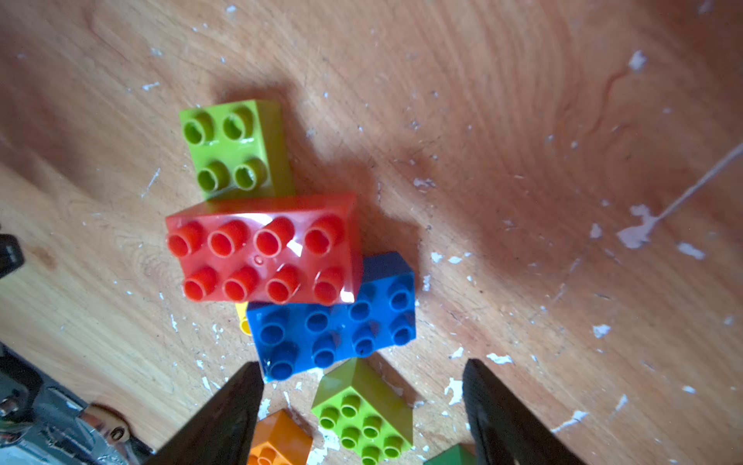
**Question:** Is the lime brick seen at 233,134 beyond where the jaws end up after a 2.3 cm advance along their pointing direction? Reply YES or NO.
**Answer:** YES

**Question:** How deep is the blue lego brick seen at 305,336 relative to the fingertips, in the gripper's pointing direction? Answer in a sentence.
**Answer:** The fingertips would draw level with the blue lego brick seen at 305,336 after a forward move of 0.013 m.

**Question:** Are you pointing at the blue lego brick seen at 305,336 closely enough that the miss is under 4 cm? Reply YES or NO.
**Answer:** YES

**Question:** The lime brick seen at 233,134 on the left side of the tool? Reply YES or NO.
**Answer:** YES

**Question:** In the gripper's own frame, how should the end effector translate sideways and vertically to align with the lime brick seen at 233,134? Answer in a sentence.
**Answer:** The in-plane displacement from the gripper axis to the lime brick seen at 233,134 amounts to 0.048 m to the left and 0.073 m up.

